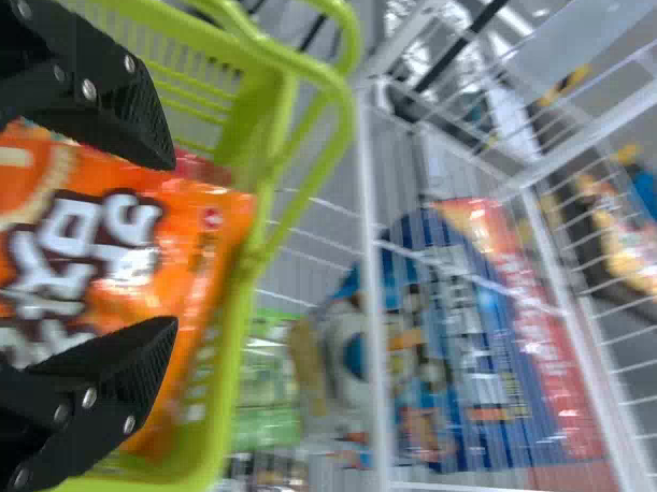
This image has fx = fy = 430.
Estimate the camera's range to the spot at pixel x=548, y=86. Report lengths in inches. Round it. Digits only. 85
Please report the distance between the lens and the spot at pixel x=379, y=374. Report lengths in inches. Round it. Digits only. 10
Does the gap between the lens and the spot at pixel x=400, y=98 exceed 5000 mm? No
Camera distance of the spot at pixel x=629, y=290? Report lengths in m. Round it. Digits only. 1.02
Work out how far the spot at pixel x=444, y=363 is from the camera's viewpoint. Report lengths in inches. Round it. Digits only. 16
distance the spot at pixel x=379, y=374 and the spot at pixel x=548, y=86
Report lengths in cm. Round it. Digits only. 239
